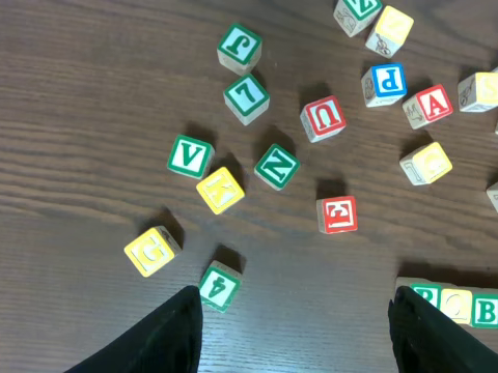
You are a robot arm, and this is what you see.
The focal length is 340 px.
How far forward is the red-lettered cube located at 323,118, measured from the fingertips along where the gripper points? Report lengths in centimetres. 22.5 centimetres
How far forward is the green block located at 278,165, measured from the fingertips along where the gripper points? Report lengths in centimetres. 19.8 centimetres
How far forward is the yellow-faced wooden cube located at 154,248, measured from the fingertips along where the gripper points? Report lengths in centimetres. 15.3 centimetres
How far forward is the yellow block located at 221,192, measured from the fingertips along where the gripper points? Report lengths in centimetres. 18.2 centimetres
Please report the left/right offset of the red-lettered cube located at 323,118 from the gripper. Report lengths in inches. 1.0 inches right
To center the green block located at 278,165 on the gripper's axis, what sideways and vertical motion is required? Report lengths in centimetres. 1.3 centimetres left and 3.9 centimetres down
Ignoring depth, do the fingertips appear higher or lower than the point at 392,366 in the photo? Higher
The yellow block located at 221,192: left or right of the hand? Left
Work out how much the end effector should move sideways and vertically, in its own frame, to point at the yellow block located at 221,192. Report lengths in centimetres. 6.1 centimetres left and 5.7 centimetres down
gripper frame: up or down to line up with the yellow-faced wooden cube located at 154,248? Down
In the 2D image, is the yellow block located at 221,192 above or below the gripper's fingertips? Above
